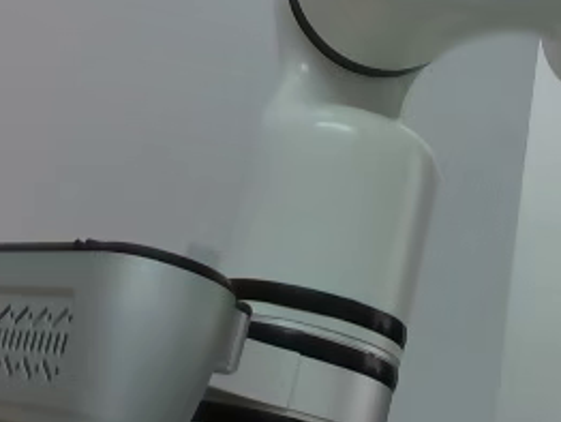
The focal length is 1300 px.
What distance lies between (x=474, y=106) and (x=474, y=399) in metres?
0.194

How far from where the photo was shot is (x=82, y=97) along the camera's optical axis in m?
0.912

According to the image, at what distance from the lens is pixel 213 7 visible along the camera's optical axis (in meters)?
0.906

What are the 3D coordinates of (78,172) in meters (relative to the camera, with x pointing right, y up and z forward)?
(-0.141, 0.027, 0.907)

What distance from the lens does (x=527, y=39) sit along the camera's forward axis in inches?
34.30

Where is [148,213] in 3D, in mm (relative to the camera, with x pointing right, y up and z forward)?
(-91, -1, 896)

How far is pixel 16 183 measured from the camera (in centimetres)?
91.3

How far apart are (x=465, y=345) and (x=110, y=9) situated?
33.7 cm

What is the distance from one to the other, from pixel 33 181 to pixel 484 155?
31.1cm

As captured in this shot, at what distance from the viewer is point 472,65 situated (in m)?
0.875

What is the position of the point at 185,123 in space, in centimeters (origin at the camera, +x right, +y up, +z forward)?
(-6.6, 6.0, 89.9)

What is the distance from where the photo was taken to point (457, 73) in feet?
2.873

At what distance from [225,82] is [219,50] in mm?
23

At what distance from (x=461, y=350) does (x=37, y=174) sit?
1.039 feet

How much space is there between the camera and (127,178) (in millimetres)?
901

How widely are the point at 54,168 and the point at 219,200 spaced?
0.120 m

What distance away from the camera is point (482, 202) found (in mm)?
864

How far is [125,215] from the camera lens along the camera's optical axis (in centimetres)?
89.8
